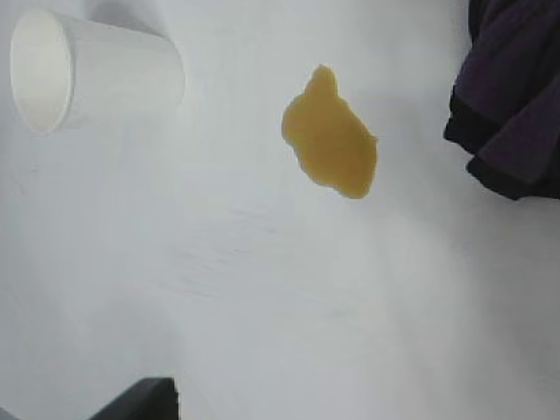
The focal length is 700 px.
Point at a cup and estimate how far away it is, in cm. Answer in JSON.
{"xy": [94, 69], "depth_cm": 38.9}
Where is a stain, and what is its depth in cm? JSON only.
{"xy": [330, 136], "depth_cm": 36.8}
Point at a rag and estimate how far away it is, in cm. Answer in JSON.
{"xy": [540, 55], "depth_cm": 26.3}
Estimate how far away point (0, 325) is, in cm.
65.1
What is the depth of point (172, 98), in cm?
44.2
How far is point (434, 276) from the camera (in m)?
0.337
